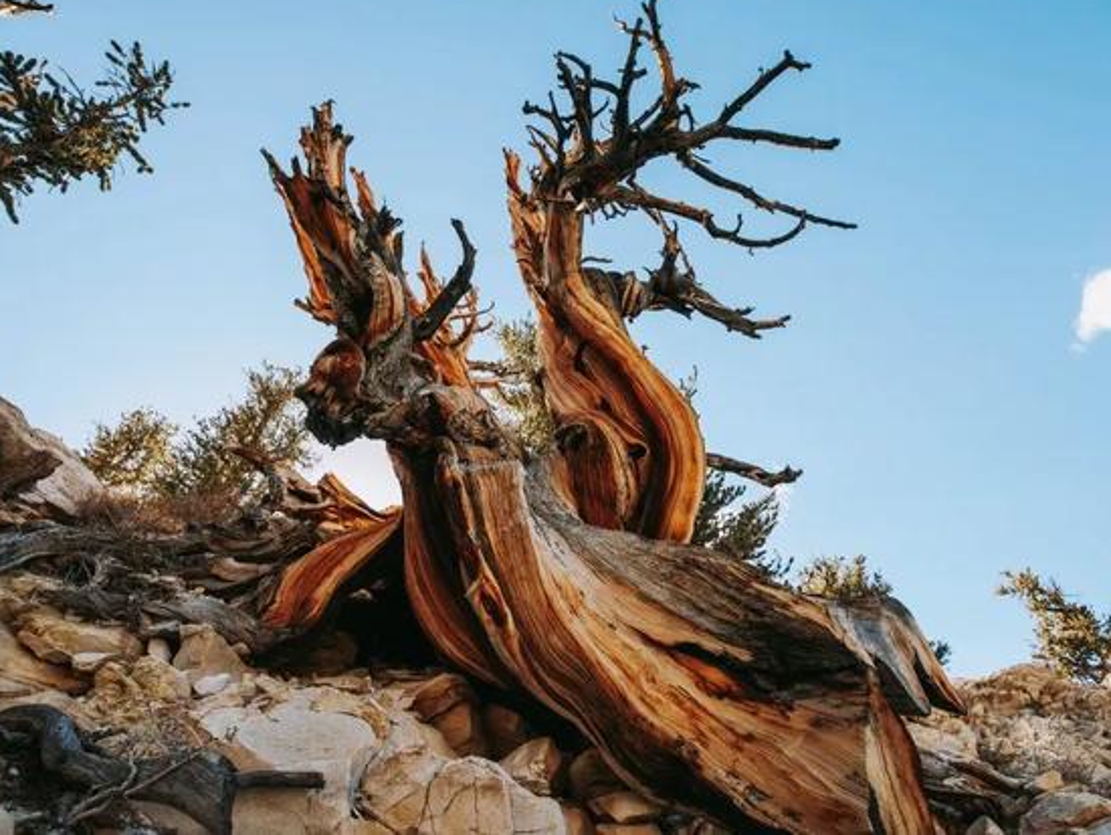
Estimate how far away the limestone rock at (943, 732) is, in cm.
358.9
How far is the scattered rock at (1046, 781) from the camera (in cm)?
272.7
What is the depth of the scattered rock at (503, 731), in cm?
288.1
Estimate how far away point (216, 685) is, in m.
2.52
